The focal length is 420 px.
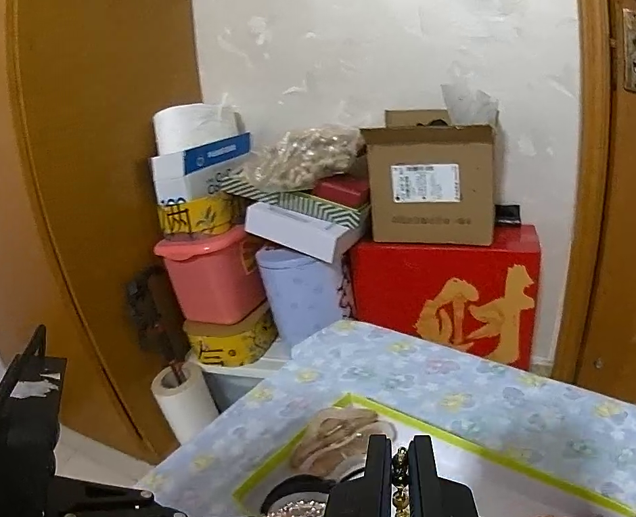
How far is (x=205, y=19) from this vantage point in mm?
989

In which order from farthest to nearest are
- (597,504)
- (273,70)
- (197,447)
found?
(273,70), (197,447), (597,504)

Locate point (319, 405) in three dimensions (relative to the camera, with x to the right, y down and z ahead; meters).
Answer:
(-0.001, 0.150, 0.413)

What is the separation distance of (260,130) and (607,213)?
863 millimetres

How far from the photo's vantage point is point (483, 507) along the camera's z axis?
0.847ft

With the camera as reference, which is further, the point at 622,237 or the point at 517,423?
the point at 622,237

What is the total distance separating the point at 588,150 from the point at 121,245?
103.6 centimetres

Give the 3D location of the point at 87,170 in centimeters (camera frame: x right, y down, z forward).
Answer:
(-49.6, -20.9, 78.2)

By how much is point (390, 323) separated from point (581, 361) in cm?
53.0

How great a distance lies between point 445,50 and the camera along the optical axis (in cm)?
80.3

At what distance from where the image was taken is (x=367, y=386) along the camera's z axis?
0.426 m

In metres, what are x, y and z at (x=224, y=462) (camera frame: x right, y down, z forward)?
(-0.096, 0.189, 0.359)

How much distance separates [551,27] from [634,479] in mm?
849

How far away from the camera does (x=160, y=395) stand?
2.961 ft

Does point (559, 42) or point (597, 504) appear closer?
point (597, 504)

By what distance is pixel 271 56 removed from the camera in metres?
0.967

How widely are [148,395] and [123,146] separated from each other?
23.26 inches

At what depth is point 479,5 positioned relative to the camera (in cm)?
73.2

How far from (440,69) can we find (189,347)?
895 millimetres

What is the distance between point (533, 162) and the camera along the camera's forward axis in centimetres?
81.6

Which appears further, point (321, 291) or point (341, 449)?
point (321, 291)

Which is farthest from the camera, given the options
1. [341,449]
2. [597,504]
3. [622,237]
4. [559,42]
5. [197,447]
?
[622,237]

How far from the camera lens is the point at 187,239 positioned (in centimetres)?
91.3
